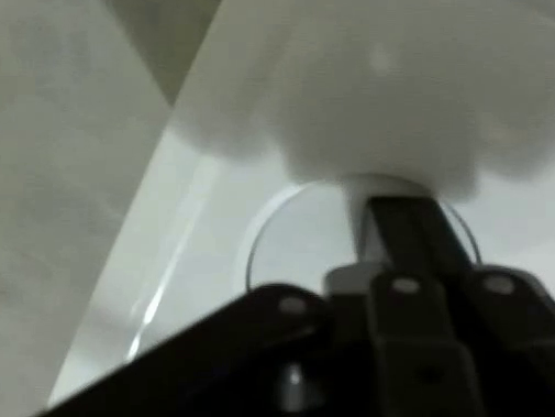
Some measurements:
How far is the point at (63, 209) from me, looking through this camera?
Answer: 0.374 m
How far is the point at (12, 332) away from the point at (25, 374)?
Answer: 0.025 m
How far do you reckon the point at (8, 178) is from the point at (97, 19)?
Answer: 0.089 m
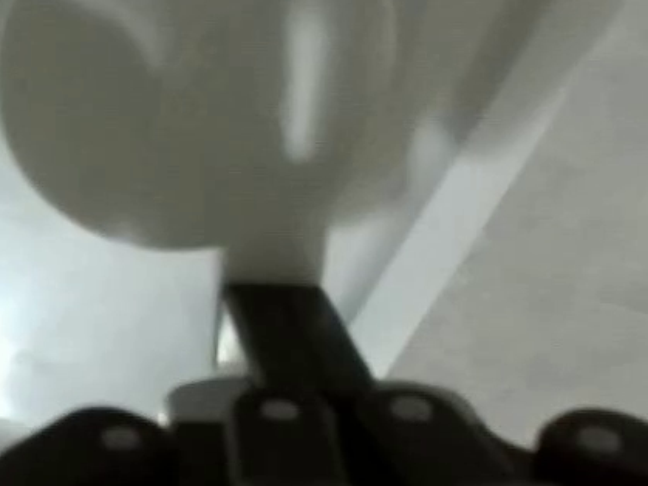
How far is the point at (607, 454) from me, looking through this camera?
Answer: 0.126 m
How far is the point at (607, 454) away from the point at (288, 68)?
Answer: 0.063 m
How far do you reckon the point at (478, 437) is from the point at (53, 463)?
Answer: 0.047 m
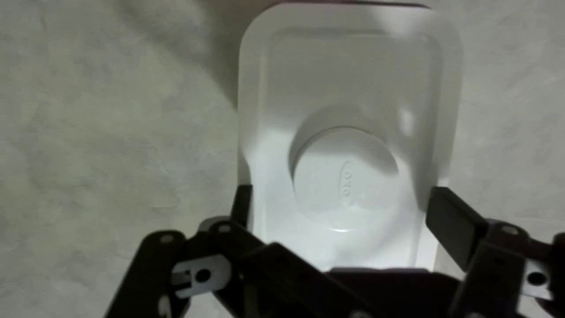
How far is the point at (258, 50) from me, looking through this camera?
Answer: 0.150 m
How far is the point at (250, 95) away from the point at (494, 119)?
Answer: 0.286 m
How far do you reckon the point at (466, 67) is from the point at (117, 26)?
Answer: 0.331 m
